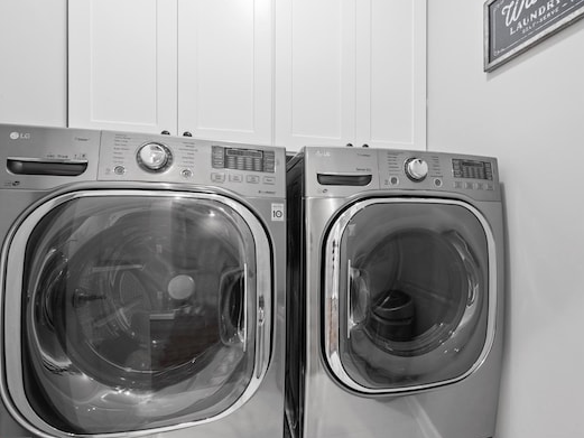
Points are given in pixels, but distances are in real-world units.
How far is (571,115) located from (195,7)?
1.32 m

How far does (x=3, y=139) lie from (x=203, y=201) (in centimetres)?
47

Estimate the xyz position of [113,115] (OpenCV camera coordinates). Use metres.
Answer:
(-0.63, -0.37, 1.22)

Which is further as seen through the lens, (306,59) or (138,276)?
(306,59)

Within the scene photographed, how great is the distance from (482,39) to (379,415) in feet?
4.50

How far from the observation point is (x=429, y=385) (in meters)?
0.99

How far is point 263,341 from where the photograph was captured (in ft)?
2.95

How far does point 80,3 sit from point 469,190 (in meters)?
1.47

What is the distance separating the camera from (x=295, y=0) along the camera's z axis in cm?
137

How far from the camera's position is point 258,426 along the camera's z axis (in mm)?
912

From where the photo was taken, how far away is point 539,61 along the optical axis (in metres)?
0.98

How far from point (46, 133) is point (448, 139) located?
1.38m

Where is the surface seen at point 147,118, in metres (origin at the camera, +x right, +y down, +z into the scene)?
(-0.52, -0.37, 1.25)

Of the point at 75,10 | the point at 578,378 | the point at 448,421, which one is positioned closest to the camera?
the point at 578,378

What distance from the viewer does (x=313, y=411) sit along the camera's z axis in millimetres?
921

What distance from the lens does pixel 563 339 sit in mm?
891

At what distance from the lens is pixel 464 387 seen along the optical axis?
3.35 feet

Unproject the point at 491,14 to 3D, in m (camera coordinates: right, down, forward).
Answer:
(0.72, -0.74, 1.15)

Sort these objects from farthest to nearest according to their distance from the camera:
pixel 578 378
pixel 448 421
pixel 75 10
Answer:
pixel 75 10, pixel 448 421, pixel 578 378

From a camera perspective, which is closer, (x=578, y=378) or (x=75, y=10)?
(x=578, y=378)

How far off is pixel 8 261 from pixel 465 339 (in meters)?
1.25

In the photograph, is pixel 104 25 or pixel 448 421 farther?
pixel 104 25

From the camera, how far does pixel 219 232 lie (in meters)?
0.90
